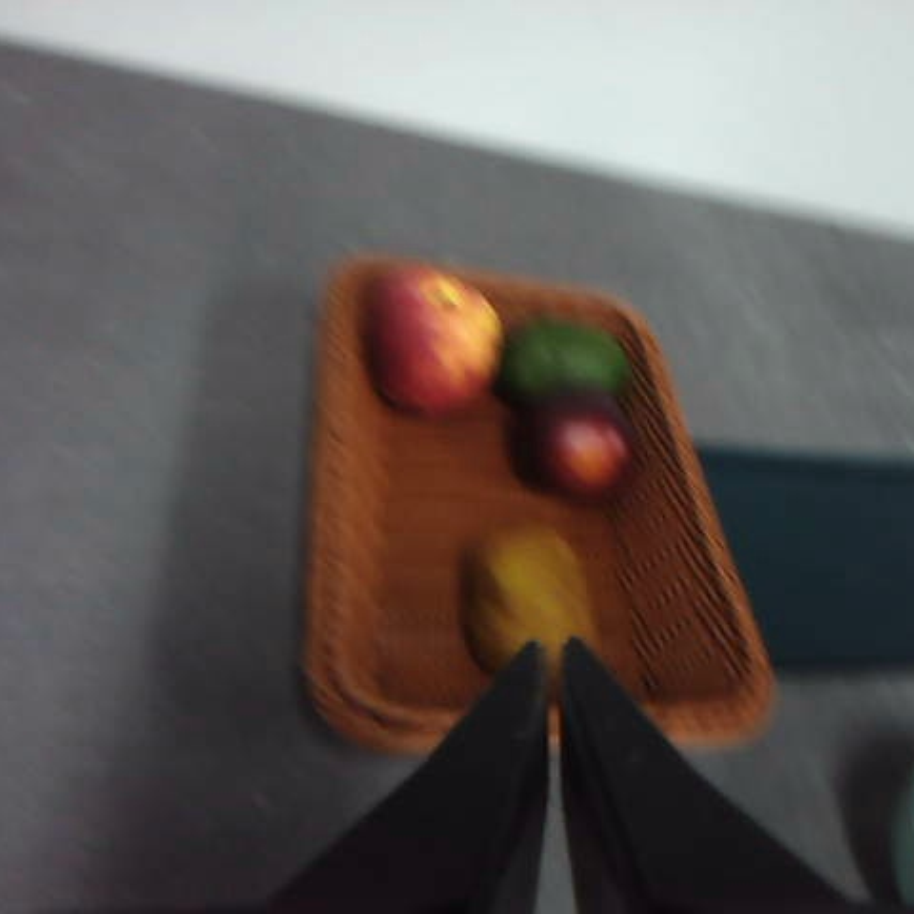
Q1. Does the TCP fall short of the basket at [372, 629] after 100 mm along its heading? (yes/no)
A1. yes

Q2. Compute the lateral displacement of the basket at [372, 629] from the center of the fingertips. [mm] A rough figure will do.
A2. 82 left

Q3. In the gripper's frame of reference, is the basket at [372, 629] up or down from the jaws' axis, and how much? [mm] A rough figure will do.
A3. 135 down

